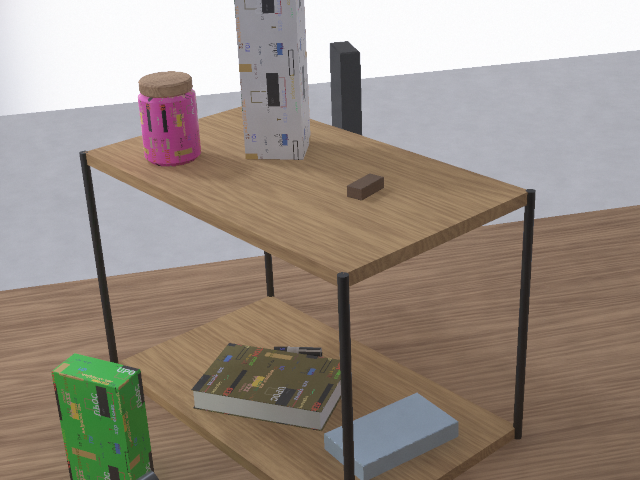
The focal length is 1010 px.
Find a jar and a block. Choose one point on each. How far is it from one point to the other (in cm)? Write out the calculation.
Jar: pixel (169, 118), depth ≈ 117.1 cm
Block: pixel (365, 186), depth ≈ 108.7 cm
Offset in the image plane ≈ 23.8 cm
Depth offset = 117.1 − 108.7 = 8.4 cm
Straight-line distance = √(offset in the image plane² + depth offset²) = √(23.8² + 8.4²) = 25.2 cm
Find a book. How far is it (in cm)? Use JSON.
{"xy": [271, 386], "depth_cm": 127.4}
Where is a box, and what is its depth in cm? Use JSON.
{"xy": [394, 435], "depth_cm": 118.1}
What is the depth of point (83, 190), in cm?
426.7
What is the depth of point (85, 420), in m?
1.101
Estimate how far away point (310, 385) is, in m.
1.273
